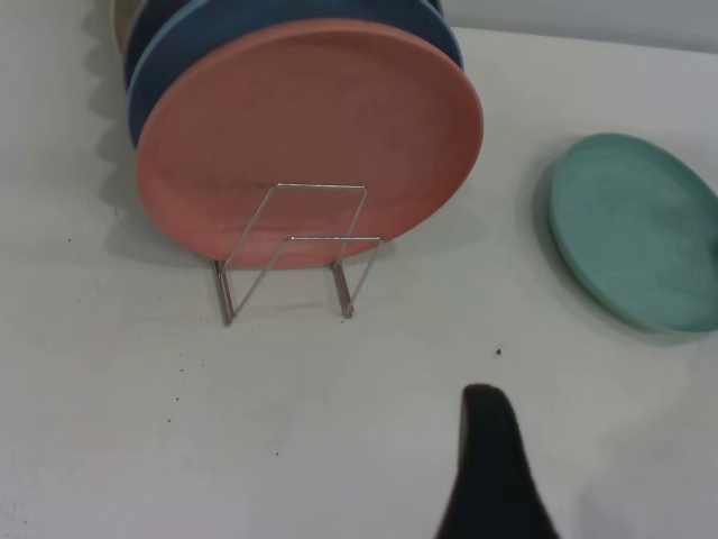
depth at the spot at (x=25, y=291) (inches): 15
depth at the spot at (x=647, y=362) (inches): 19
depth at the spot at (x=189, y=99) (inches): 12
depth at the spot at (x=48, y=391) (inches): 14
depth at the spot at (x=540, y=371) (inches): 18
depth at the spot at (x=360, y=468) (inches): 16
